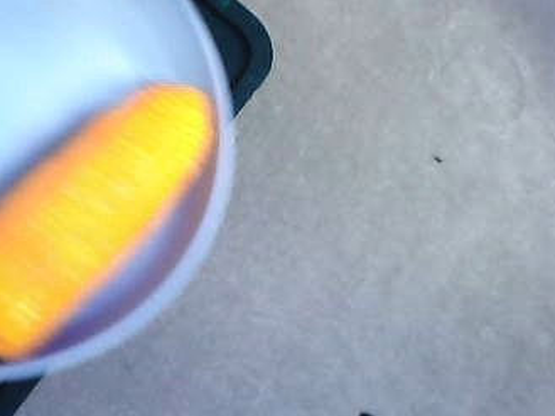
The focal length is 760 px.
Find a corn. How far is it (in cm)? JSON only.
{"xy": [14, 278], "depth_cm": 26.9}
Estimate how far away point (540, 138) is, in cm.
43.0
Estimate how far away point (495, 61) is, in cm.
43.2
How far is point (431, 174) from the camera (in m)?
0.401
